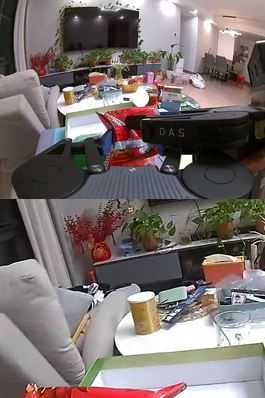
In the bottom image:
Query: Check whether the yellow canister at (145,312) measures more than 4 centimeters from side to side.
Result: yes
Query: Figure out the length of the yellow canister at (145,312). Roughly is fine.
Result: 13 centimeters
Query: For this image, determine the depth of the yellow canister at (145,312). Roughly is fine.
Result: 93 centimeters
